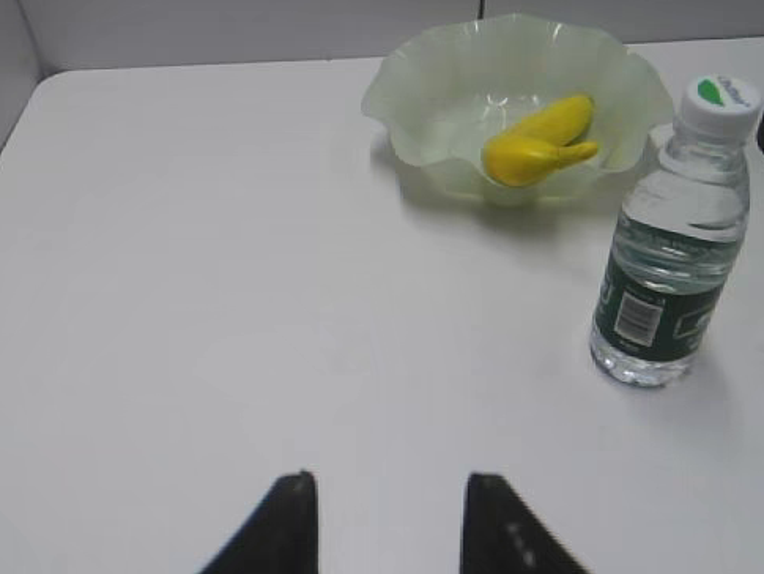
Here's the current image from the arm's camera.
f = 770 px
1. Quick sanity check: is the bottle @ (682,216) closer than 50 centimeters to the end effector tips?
yes
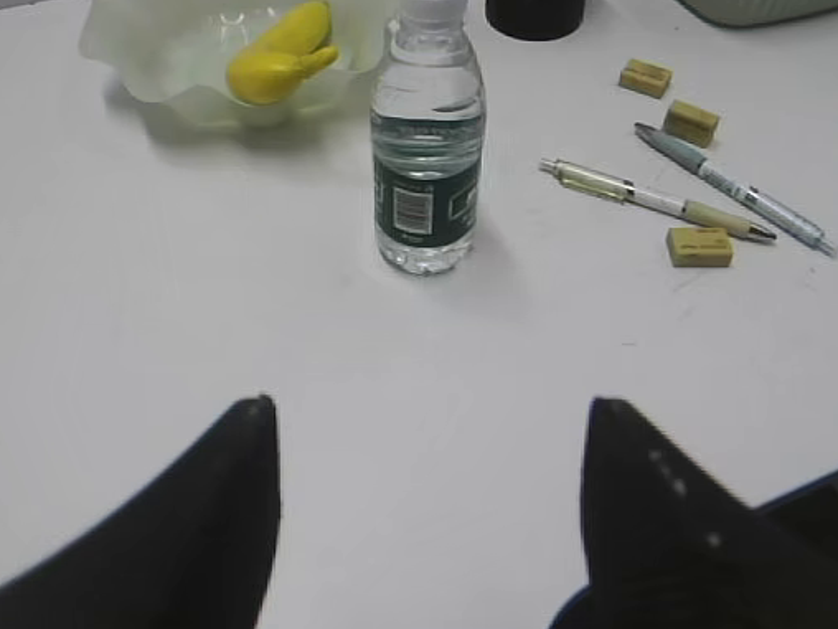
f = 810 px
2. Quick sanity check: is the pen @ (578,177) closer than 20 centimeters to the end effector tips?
no
